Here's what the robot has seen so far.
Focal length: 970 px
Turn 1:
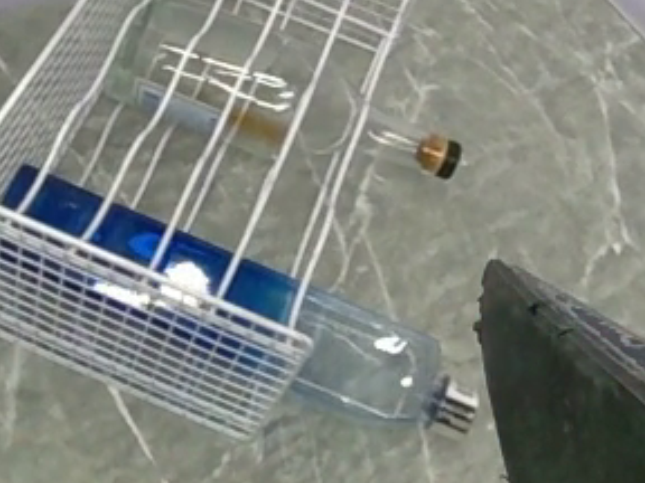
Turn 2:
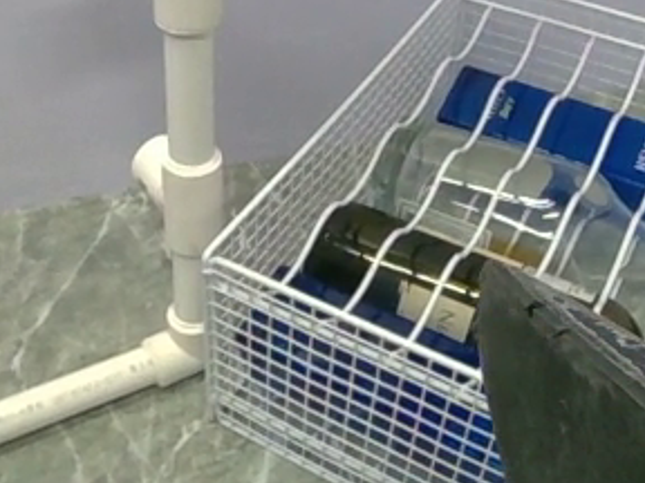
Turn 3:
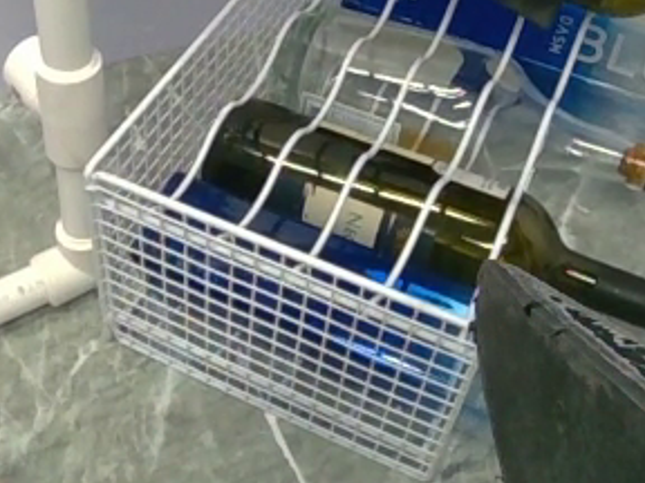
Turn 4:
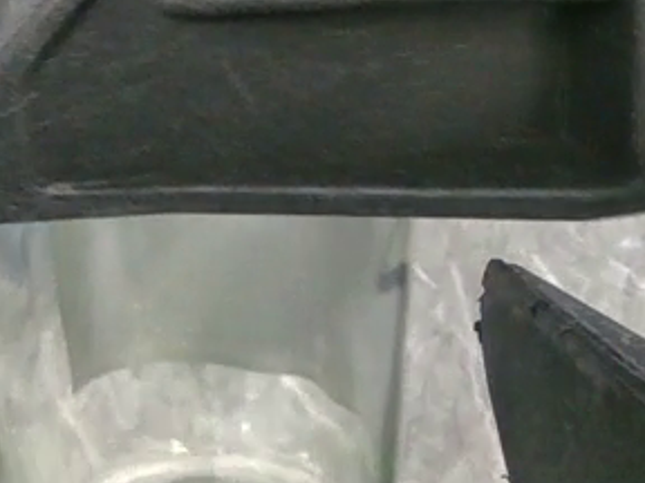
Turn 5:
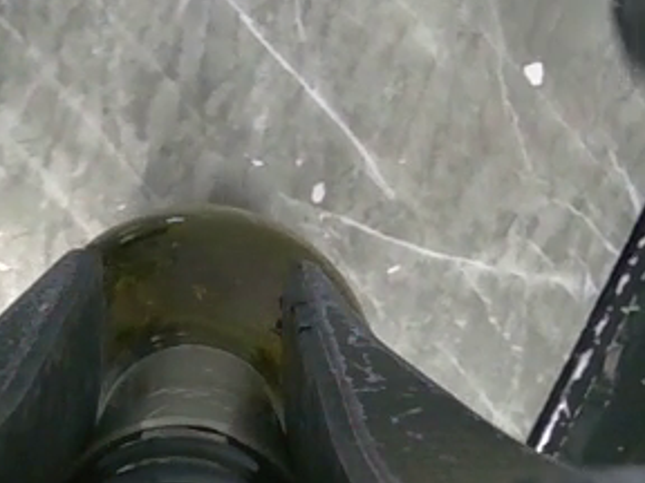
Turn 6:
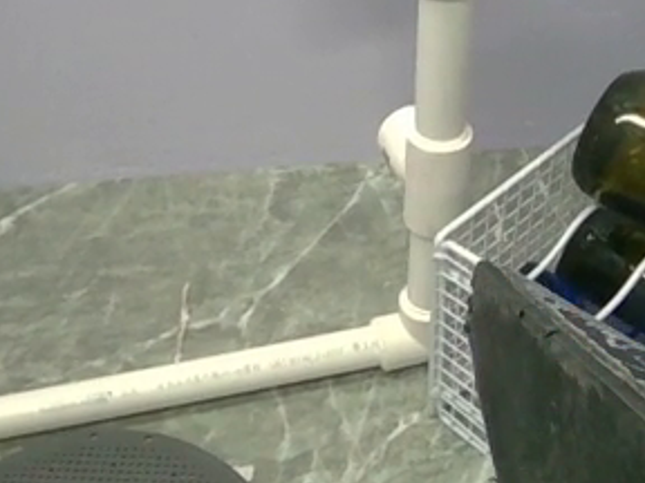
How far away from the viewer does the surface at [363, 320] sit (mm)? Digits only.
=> 643
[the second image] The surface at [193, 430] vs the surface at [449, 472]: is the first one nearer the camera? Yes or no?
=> no
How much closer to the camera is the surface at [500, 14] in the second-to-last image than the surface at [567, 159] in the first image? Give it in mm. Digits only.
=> 399
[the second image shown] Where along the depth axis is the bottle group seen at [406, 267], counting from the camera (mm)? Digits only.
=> 617
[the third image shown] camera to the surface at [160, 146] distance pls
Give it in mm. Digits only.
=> 509
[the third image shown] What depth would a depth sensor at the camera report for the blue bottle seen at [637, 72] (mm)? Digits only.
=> 660
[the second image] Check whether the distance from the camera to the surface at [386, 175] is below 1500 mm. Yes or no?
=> yes
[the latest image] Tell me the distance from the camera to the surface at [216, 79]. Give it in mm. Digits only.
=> 709
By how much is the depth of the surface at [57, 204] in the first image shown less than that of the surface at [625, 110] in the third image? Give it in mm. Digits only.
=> 116
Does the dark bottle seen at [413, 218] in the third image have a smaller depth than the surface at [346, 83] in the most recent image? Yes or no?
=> yes
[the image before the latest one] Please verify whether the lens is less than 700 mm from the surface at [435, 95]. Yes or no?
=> yes
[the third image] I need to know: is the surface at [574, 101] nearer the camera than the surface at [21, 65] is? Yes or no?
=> no
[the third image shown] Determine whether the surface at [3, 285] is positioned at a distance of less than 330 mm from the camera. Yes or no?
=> no
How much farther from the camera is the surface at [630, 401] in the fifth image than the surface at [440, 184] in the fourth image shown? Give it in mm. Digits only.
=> 340
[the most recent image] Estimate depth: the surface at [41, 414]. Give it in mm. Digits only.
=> 572
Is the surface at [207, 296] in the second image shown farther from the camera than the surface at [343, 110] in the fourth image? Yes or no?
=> yes
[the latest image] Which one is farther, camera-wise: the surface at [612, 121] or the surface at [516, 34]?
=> surface at [516, 34]
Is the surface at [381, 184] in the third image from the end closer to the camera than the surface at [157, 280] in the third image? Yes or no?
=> yes
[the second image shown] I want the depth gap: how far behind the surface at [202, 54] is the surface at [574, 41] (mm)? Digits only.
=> 318
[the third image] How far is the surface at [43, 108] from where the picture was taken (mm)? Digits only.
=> 474
